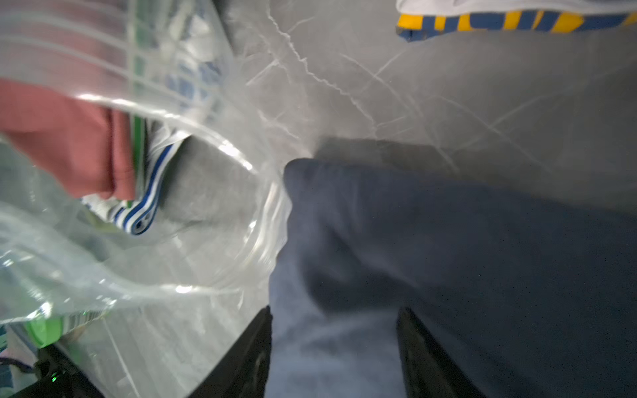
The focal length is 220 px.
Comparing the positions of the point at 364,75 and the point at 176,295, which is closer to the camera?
the point at 364,75

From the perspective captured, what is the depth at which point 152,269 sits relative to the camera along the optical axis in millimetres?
217

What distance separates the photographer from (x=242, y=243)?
16.5 cm

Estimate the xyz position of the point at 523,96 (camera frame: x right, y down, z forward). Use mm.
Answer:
(83, -39, 93)

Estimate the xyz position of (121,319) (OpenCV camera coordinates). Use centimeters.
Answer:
(-23.2, 13.2, 25.4)

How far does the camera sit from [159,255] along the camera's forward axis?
0.691ft

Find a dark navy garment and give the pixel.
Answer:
(482, 240)

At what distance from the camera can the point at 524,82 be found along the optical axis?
0.305ft

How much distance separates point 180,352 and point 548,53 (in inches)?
12.67

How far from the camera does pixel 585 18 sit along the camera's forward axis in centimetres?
7.7

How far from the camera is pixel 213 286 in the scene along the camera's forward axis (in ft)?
0.601

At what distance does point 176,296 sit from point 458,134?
0.251m

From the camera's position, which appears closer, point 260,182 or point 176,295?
point 260,182

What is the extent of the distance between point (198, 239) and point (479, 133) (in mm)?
203

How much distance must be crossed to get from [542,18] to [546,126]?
37mm

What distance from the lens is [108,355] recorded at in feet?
0.912

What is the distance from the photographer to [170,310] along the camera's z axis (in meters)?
0.212

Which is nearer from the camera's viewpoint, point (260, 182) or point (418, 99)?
point (418, 99)
